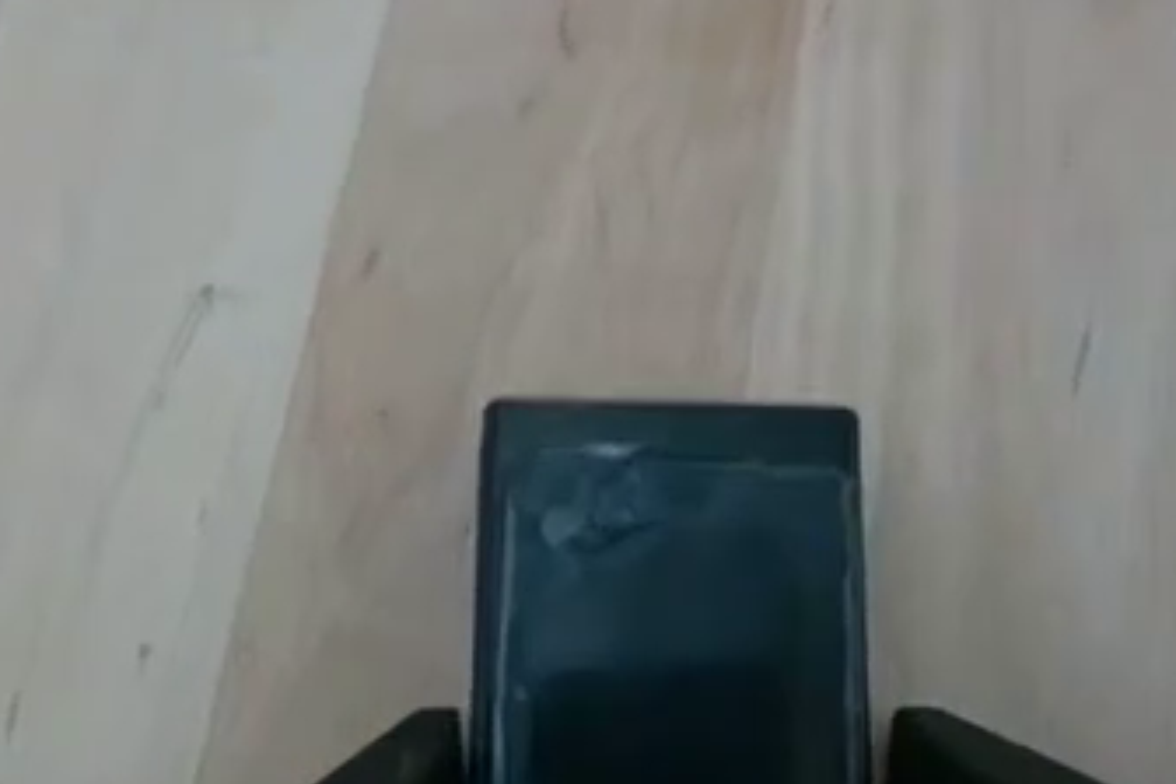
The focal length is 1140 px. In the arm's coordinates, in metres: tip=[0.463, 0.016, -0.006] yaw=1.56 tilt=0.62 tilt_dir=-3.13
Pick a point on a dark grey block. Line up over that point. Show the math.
Dark grey block: pixel (670, 764)
Where the gripper would land: (670, 745)
Offset right in the image ≈ -0.002 m
Offset up in the image ≈ -0.003 m
Image right, in the arm's axes = (cos(yaw), sin(yaw)) = (cos(1.56), sin(1.56)) = (0.011, 1.000)
Image up, in the arm's axes = (-sin(yaw), cos(yaw)) = (-1.000, 0.011)
Move = offset right × image right + offset up × image up = -0.002 × (0.011, 1.000) + (-0.003) × (-1.000, 0.011) = (0.003, -0.002) m
New position = tip + move = (0.463, 0.016) + (0.003, -0.002) = (0.466, 0.014) m
Length of the move = √(0.003² + (-0.002)²) = 0.004 m
Lined up before moving (within 0.02 m)? 0.004 < 0.02, so yes
